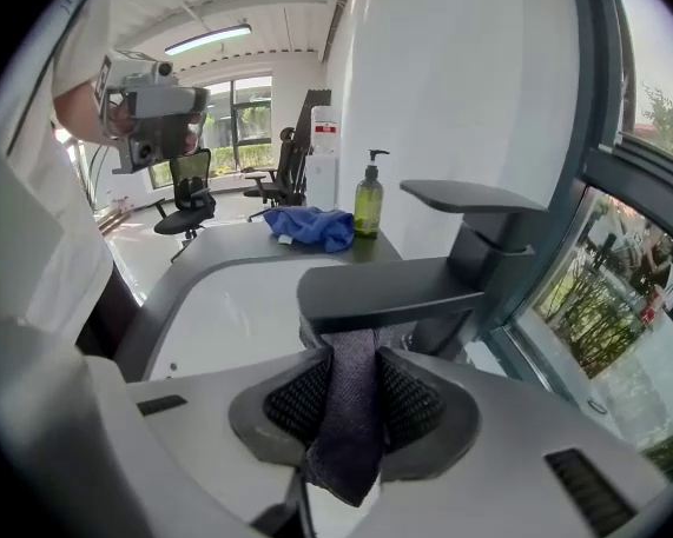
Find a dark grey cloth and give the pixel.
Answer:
[349,430]

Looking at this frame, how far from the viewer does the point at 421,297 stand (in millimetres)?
91

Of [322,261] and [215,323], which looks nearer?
[215,323]

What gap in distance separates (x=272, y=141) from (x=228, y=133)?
1.27 metres

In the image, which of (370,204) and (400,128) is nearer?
(370,204)

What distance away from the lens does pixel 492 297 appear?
0.304ft

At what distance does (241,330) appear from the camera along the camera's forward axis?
9.00 inches

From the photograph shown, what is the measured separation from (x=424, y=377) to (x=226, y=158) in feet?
16.58

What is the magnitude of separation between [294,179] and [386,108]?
1888mm

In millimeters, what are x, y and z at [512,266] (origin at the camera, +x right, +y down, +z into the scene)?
(104, -1, 77)

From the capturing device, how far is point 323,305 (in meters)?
0.09

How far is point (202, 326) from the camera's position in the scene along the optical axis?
0.23m

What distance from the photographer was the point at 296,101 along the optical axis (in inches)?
101.12

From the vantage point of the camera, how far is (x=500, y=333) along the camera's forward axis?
17.59 inches

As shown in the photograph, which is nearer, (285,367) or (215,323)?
(285,367)

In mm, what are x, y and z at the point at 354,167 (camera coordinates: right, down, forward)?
(101, -634, 1012)

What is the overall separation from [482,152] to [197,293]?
525 millimetres

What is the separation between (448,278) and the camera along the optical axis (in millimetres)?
102
